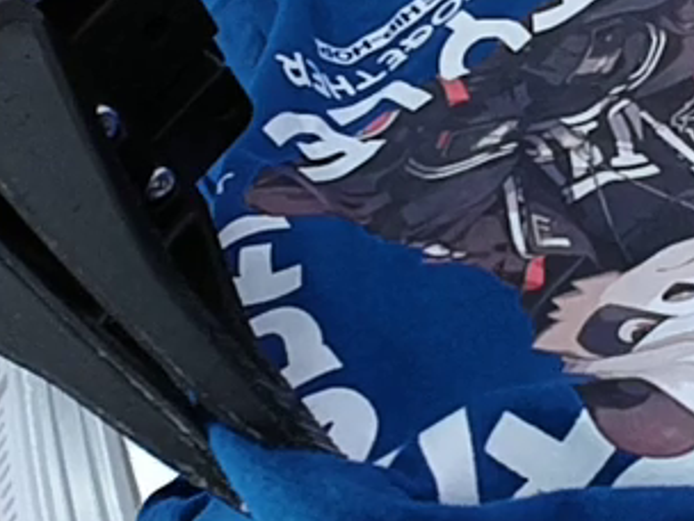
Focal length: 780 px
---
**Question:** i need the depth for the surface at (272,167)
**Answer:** 27.6 cm

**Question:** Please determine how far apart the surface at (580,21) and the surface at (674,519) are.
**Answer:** 17.0 cm

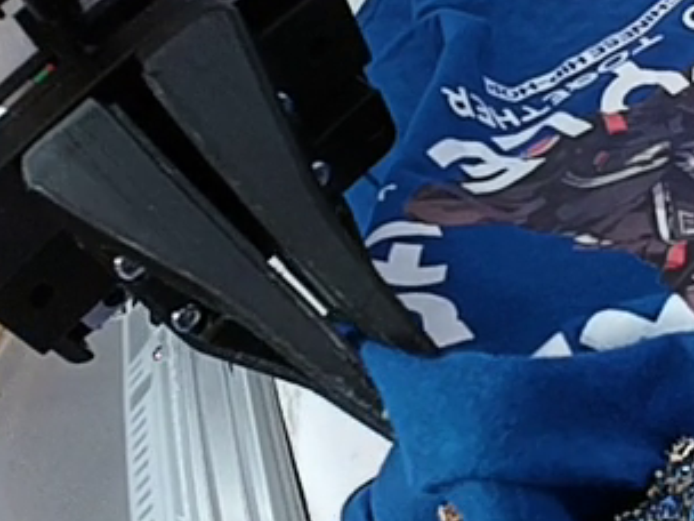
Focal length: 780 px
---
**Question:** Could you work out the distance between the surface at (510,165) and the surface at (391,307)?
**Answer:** 19.4 cm

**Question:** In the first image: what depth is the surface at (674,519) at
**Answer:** 8.5 cm

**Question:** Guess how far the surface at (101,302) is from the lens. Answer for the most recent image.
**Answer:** 16.3 cm

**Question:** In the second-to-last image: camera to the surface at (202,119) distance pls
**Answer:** 15.4 cm

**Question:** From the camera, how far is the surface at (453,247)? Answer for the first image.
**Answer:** 21.4 cm

